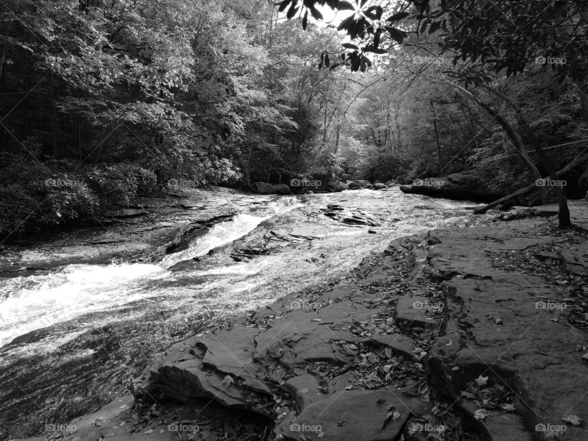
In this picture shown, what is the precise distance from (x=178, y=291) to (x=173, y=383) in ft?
12.3

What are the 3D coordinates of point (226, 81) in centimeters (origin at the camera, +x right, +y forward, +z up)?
(-359, 1728, 742)

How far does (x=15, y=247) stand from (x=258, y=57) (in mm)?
14022

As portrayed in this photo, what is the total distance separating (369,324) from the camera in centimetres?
388

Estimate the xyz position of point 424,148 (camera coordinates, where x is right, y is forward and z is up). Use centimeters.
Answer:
(976, 2422, 539)

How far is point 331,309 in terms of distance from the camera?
14.9 feet

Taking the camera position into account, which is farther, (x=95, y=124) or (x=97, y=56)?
(x=95, y=124)

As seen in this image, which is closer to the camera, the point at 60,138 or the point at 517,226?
the point at 517,226

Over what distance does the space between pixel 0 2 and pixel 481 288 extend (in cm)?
1282

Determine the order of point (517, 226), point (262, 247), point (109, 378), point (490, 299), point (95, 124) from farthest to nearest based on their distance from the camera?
1. point (95, 124)
2. point (262, 247)
3. point (517, 226)
4. point (109, 378)
5. point (490, 299)

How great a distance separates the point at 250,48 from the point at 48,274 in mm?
14566

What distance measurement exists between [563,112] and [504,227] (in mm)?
6902

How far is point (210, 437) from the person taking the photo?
9.21ft

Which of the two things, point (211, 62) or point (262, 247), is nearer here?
point (262, 247)

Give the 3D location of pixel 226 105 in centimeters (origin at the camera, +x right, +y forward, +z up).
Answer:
(-357, 1719, 614)

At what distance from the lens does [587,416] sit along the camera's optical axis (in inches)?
76.5

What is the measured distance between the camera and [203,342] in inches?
157

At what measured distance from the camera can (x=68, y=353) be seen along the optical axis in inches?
191

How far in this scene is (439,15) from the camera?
2.33 metres

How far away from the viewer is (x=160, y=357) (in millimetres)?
4336

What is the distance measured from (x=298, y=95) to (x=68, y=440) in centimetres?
2684

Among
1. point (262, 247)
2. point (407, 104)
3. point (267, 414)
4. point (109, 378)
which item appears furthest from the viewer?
point (407, 104)

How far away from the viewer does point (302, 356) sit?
3.36 m
